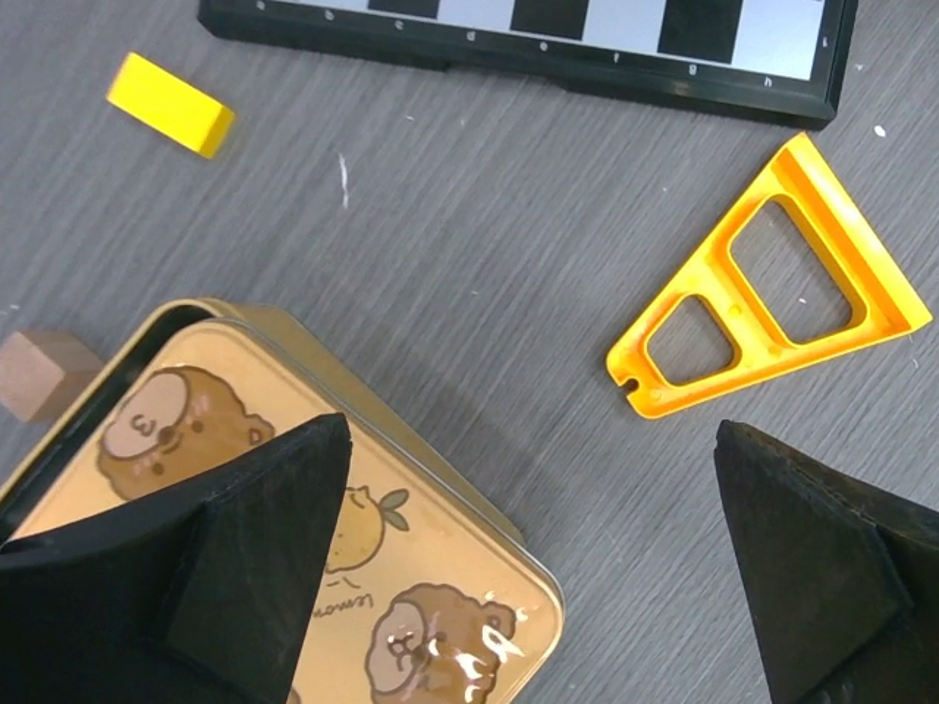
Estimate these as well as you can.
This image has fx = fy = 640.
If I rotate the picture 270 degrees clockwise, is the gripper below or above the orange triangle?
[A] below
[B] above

A

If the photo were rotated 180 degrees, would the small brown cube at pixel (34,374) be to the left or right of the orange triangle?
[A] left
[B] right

B

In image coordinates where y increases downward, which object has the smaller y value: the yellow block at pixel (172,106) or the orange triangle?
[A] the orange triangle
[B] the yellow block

B

